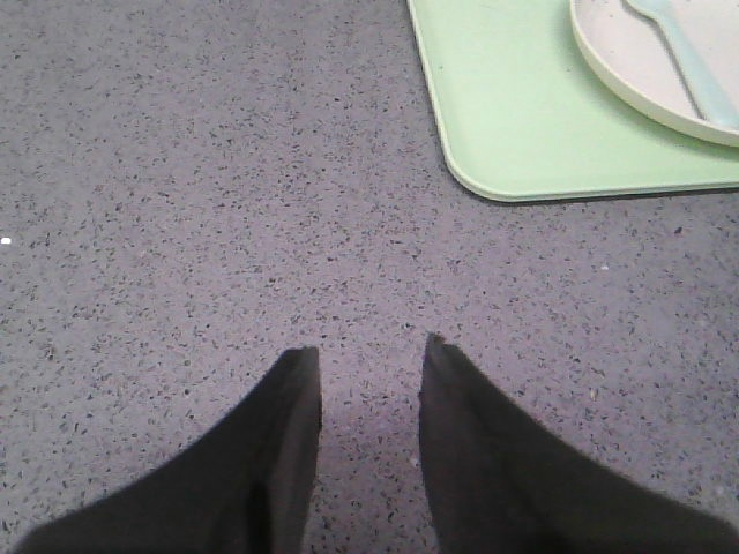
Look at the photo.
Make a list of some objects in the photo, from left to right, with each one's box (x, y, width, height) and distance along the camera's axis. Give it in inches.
- green cutting board: [409, 0, 330, 202]; 14.0 in
- white plate: [570, 0, 169, 147]; 15.4 in
- light blue utensil: [625, 0, 114, 128]; 14.1 in

